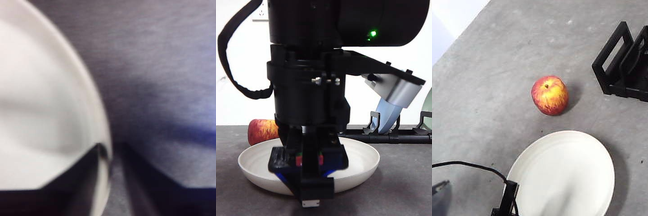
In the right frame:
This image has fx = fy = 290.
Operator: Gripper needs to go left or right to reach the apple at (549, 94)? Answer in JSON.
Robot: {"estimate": "left"}
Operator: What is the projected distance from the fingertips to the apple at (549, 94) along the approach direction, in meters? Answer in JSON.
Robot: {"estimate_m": 0.43}
